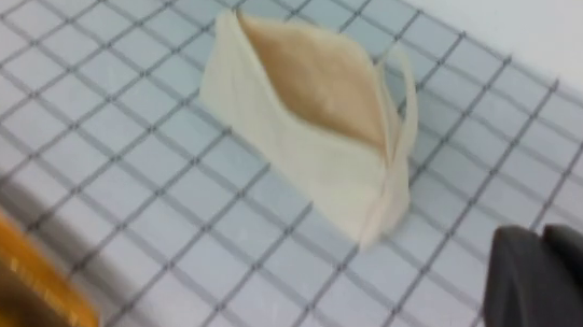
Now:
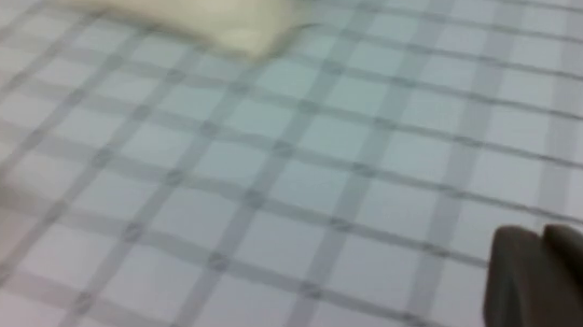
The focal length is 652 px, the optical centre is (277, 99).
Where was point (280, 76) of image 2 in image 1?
[377, 266]
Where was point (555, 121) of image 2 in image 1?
out of view
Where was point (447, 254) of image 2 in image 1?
out of view
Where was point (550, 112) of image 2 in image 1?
out of view
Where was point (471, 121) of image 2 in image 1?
out of view
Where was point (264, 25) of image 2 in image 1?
[377, 226]
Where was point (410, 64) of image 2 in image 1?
hidden
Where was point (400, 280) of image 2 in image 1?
out of view
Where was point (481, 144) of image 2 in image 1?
out of view
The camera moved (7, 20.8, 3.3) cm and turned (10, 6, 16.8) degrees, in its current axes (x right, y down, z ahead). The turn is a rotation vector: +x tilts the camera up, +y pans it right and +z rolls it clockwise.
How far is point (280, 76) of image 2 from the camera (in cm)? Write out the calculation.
Match in image 1: (377, 266)
Lens distortion: small
Without the rotation = (377, 266) rotated by (-10, -6, -16.8) degrees = (375, 361)
Disparity in y = 361 - 76 = 285 px
Pixels from centre = 361 - 99 = 262 px
Depth = (focal length * move down - pixels from centre * move ahead) / disparity = (652 * 20.8 - 262 * 3.3) / 285 = (13561.6 - 864.6) / 285 = 12697 / 285 = 44.6 cm
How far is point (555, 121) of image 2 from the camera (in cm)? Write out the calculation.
Match in image 1: out of view, so can't triangulate
Depth by eye ~ 40.3 cm
